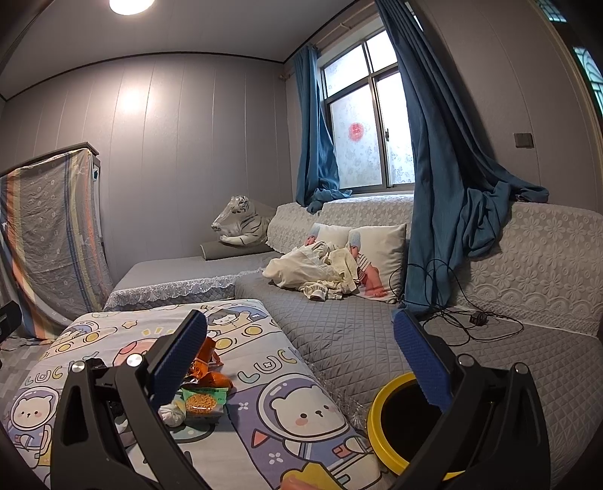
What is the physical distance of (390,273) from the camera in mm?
1027

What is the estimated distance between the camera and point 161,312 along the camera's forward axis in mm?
634

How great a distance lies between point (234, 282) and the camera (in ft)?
5.119

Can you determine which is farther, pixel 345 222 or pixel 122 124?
pixel 122 124

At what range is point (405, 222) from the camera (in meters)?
1.172

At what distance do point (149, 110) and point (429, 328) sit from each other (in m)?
3.025

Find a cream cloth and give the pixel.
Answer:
(317,268)

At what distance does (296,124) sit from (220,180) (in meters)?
1.148

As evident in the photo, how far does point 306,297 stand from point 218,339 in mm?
653

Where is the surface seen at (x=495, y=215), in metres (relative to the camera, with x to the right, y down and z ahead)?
(0.821, -0.126, 0.721)

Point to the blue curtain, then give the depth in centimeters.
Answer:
[452, 189], 92.0 centimeters

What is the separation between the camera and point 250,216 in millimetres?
2394

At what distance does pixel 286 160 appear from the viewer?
2771 mm

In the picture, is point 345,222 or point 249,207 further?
point 249,207

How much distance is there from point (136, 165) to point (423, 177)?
2.552 metres

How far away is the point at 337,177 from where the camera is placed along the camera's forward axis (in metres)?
2.107

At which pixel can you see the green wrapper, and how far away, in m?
[204,403], 0.256 m

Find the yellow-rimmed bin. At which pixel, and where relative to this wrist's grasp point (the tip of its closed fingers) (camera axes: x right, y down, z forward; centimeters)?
(381, 418), offset (12.4, 23.6, 14.3)

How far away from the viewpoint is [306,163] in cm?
204.9

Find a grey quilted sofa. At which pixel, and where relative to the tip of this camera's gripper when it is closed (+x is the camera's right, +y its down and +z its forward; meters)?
(351,332), offset (0.173, 0.268, 0.630)

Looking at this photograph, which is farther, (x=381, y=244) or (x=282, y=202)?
(x=282, y=202)

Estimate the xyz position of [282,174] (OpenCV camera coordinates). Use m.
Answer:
(-0.233, -0.869, 2.768)
